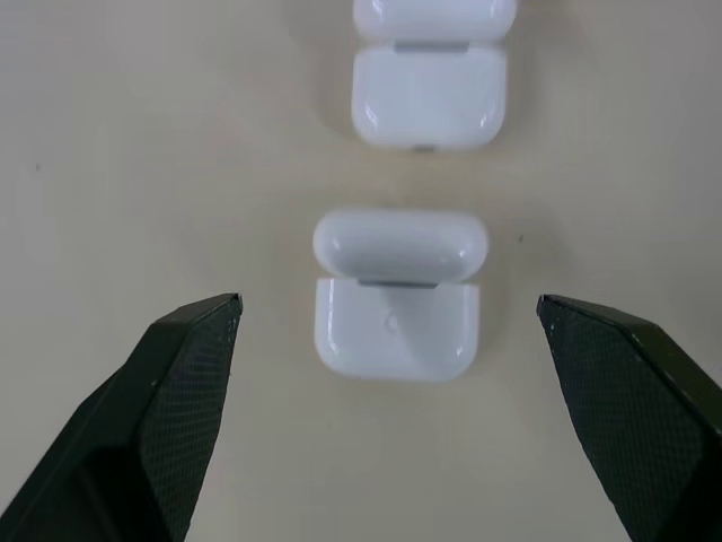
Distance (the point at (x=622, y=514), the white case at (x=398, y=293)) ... 6.6 cm.
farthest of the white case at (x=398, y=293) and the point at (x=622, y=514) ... The white case at (x=398, y=293).
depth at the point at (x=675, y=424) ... 6.1 cm.
